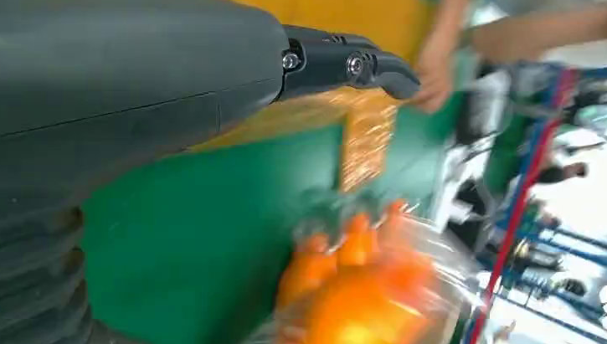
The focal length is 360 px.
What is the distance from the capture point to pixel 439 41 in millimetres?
503

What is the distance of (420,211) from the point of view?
2.621 ft

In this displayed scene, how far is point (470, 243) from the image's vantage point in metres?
0.99

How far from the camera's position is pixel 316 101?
0.39 meters

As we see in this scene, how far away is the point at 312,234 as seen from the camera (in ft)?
1.40

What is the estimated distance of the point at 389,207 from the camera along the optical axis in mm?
615

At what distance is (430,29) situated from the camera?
52.3 cm
